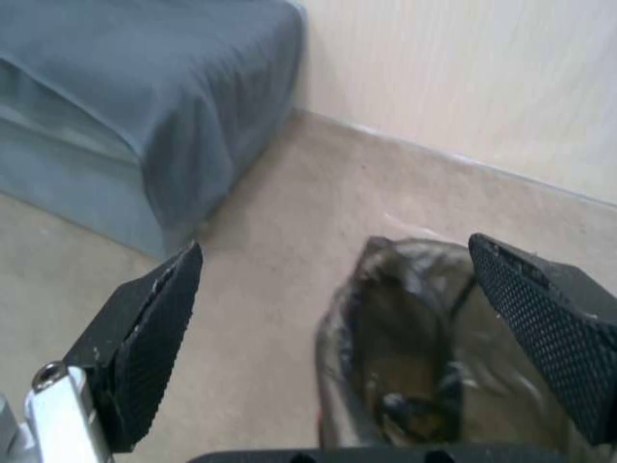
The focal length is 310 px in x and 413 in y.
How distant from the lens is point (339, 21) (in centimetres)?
105.9

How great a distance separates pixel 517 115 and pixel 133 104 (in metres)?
1.094

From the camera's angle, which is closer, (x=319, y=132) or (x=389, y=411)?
(x=389, y=411)

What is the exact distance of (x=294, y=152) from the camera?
101.2cm

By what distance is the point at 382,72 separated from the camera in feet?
3.559

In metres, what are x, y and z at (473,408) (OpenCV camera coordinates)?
(0.196, 0.149, 0.368)

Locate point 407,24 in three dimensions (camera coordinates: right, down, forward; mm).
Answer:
(321, -510, 997)

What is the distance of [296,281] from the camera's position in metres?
0.664

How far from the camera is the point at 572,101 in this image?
94.2cm

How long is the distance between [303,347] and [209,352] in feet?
0.530

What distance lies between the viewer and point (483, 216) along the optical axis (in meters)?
0.901

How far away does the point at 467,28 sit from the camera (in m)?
0.950

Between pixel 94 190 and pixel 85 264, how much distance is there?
107 millimetres

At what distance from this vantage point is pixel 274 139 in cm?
105.4

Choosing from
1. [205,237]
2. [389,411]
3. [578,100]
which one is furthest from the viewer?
[578,100]

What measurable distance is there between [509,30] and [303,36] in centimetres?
64.6

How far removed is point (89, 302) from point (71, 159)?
0.637ft

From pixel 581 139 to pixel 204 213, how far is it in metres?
1.136

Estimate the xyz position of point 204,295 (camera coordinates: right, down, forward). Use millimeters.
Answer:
(-195, 83, 609)

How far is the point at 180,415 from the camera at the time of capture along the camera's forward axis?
0.463 meters

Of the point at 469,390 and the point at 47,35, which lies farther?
the point at 47,35

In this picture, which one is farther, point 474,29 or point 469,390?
point 474,29

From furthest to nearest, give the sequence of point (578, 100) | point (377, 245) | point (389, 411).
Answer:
point (578, 100) > point (389, 411) > point (377, 245)
